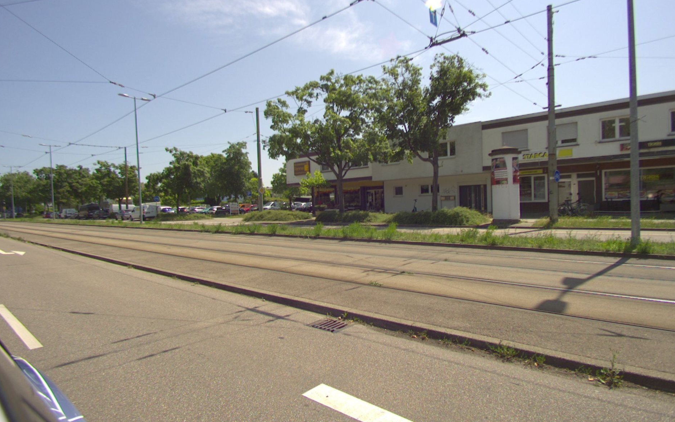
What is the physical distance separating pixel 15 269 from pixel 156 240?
7.54 meters

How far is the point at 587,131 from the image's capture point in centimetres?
2303

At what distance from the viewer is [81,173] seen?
7113 cm

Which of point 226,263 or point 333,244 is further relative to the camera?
point 333,244

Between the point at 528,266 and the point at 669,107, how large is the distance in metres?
20.7

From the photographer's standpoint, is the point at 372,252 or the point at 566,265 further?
the point at 372,252

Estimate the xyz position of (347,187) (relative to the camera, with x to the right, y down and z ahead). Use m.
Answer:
(1.08, -2.47, 38.25)

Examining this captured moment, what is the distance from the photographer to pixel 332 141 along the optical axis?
29.1 metres

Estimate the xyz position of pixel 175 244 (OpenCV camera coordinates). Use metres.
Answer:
(-6.85, 1.36, 15.13)

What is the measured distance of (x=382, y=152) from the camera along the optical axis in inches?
1157

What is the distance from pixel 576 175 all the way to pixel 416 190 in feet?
39.8

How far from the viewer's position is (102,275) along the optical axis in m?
8.77

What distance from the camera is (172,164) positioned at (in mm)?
47042

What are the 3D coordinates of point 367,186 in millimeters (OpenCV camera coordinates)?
(3025, -2386, 36623)

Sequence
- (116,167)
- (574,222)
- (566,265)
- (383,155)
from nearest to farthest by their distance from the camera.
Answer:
(566,265) < (574,222) < (383,155) < (116,167)

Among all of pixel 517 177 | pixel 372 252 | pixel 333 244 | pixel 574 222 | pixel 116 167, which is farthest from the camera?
pixel 116 167

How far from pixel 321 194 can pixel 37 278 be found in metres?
32.9

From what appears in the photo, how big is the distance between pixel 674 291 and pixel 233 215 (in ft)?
156

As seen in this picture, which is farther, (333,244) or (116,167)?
(116,167)

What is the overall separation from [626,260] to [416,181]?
25202 mm

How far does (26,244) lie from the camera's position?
18.5 meters

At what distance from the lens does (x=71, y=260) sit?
460 inches

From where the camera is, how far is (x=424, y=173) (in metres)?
30.2
